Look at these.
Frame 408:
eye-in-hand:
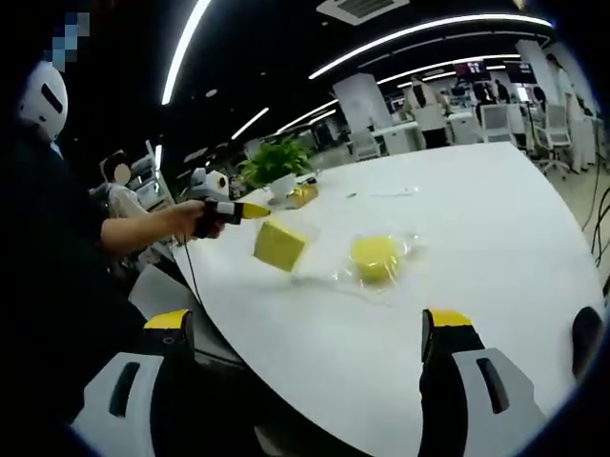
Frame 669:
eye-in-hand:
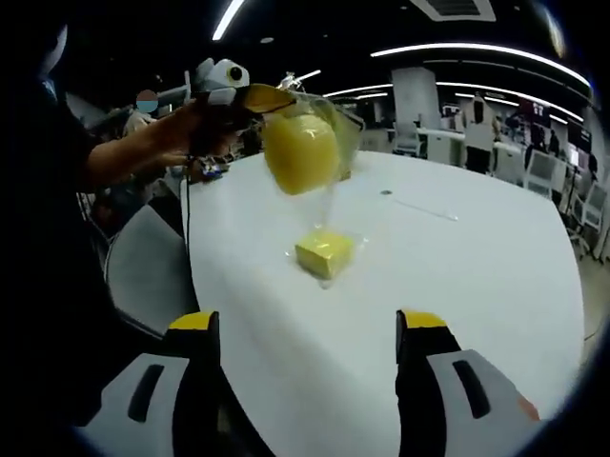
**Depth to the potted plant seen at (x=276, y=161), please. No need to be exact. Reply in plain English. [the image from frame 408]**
The potted plant seen at (x=276, y=161) sits about 94 centimetres away.

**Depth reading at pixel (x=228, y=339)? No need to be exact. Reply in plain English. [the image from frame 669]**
Somewhere near 25 centimetres.

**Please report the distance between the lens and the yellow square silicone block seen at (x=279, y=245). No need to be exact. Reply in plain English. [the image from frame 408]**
About 35 centimetres from the camera.

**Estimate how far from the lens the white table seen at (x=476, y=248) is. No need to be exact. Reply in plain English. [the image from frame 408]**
Roughly 25 centimetres.

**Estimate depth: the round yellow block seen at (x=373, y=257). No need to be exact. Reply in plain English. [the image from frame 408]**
Somewhere near 30 centimetres.

